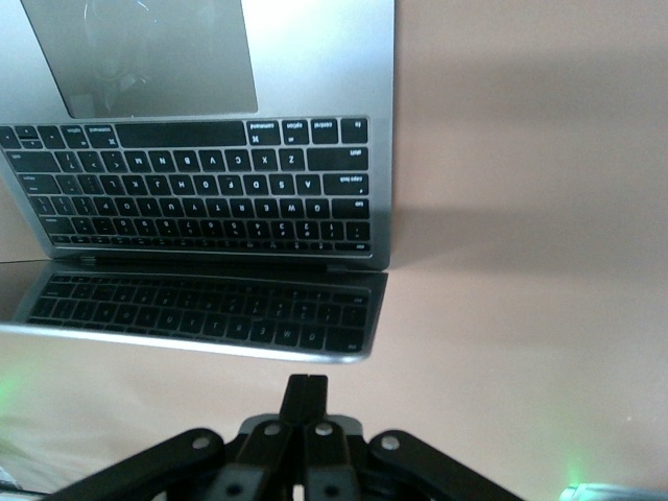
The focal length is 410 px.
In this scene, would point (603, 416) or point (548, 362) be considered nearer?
point (548, 362)

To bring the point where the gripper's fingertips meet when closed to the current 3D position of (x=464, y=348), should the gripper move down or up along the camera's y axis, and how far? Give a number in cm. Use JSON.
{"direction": "down", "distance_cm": 2.5}

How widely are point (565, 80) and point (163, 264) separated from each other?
317mm

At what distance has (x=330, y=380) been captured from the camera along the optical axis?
0.40 m

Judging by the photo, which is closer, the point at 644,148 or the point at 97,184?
the point at 644,148

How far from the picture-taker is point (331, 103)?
0.810ft

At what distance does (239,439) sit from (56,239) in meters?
0.31

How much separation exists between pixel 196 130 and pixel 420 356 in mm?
263

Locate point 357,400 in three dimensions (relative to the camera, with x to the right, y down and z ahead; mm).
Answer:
(21, 151, 412)

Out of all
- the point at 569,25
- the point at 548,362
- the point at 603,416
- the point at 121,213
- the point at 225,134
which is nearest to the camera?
the point at 569,25

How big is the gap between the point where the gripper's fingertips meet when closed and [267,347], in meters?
0.10

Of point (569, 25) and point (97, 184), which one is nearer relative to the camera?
point (569, 25)

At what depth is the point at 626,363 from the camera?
0.34 m

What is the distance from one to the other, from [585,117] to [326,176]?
0.16 m

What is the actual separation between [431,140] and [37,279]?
1.080ft

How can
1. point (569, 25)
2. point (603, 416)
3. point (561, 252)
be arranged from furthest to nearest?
point (603, 416) > point (561, 252) > point (569, 25)

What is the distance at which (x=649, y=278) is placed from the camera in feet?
0.96

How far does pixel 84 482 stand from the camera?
0.09 m

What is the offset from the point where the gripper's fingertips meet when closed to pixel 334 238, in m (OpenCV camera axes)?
(0.009, -0.070, 0.137)

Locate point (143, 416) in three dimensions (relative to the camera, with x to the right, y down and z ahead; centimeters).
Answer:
(-23.5, 20.1, 48.8)

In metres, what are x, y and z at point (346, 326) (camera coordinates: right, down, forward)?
(0.006, 0.048, 0.263)

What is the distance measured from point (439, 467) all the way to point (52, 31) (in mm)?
310

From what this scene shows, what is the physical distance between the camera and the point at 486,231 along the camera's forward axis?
11.40 inches

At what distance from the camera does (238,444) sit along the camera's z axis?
0.384 ft

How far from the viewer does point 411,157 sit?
0.27m

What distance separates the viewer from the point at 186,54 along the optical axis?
242 mm

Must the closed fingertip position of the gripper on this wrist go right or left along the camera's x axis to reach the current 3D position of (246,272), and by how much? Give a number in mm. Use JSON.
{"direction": "left", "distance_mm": 60}
